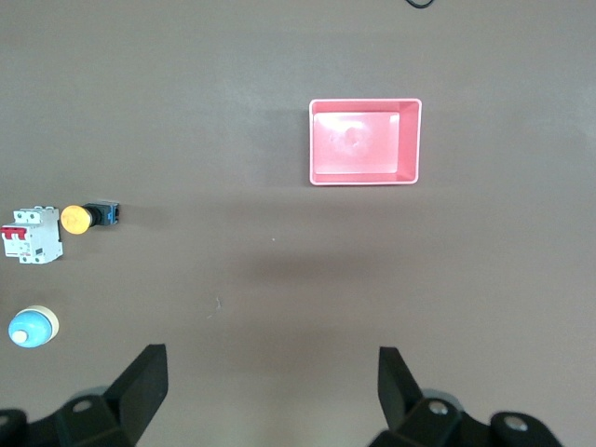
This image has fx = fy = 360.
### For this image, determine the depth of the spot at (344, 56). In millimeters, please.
approximately 510 millimeters

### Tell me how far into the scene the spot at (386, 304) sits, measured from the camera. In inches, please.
approximately 23.1 inches

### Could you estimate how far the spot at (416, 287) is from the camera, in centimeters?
approximately 58.1 centimeters

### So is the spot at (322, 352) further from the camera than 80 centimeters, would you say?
no

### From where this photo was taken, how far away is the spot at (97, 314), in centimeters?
approximately 57.9 centimeters

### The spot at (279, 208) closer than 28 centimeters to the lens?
no

